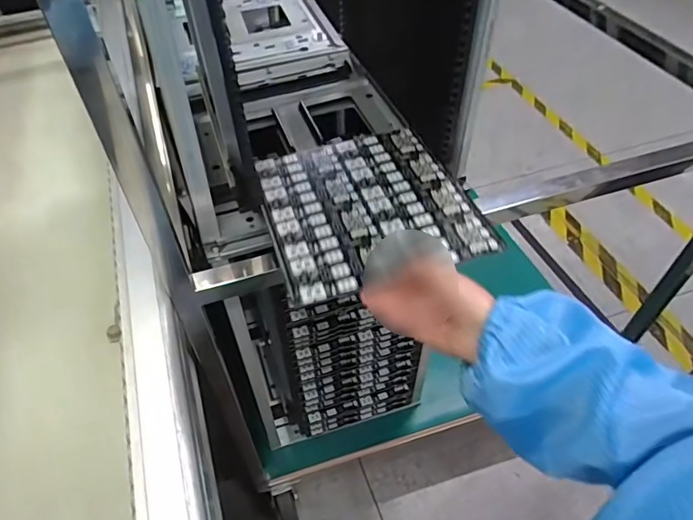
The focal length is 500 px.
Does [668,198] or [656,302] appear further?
[668,198]

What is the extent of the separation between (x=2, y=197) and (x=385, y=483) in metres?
0.996

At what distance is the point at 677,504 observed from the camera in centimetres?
24.7

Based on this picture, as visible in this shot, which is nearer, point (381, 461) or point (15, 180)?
point (15, 180)

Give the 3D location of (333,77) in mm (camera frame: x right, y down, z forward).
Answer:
(-23, -282, 796)

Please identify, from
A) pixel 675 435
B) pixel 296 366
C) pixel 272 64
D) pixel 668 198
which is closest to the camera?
pixel 675 435

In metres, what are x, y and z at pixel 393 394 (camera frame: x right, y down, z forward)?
(0.092, 0.268, 0.974)

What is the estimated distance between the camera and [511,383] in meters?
0.361

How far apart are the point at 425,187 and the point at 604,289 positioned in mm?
1350

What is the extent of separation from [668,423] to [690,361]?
1.414m

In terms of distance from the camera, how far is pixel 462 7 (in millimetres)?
477

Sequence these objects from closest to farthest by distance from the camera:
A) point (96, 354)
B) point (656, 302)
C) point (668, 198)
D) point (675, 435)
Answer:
point (675, 435)
point (96, 354)
point (656, 302)
point (668, 198)

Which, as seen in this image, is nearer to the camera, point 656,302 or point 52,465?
point 52,465

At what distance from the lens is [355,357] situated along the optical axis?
0.828m

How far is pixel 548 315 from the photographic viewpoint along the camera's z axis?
16.03 inches

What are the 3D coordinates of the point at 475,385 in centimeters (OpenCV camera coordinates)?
(9.7, 9.6, 37.7)

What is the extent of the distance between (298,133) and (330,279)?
30.9 centimetres

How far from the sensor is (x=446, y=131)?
57.3cm

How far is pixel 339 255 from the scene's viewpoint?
488mm

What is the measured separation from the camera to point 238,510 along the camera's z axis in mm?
1091

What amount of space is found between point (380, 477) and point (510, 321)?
3.021 ft

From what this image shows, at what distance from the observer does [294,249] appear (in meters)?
0.496

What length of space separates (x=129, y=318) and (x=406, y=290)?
26.8 centimetres
